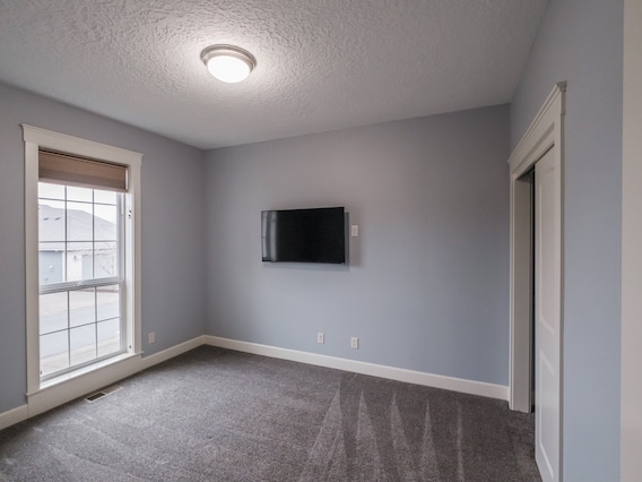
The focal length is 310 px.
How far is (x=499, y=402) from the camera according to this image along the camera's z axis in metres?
2.86

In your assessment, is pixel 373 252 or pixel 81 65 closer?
pixel 81 65

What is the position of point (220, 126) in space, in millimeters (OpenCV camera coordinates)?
(-1097, -1249, 3338)

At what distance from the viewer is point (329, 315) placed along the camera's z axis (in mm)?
3577

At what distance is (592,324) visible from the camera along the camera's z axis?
1144mm

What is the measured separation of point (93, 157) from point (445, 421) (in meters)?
3.97

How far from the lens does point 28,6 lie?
1.55 metres

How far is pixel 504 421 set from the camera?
101 inches

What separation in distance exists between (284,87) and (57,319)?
9.65 ft

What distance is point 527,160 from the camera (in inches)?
84.8

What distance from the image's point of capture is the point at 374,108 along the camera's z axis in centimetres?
294

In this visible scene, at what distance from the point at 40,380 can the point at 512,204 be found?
4.28 metres

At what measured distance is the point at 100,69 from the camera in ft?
7.06

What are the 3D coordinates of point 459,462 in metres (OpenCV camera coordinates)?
(0.91, 1.46, 2.11)

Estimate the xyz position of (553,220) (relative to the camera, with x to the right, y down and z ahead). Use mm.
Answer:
(1202, -109, 1681)

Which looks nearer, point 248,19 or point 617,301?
point 617,301

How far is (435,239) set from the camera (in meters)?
3.13

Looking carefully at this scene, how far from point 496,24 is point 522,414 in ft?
9.43

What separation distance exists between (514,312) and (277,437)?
2.14 meters

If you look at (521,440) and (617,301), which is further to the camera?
(521,440)

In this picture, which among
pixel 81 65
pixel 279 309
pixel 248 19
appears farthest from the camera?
pixel 279 309

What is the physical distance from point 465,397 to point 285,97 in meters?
3.15

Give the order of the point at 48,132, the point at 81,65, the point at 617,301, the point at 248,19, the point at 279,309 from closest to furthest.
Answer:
1. the point at 617,301
2. the point at 248,19
3. the point at 81,65
4. the point at 48,132
5. the point at 279,309
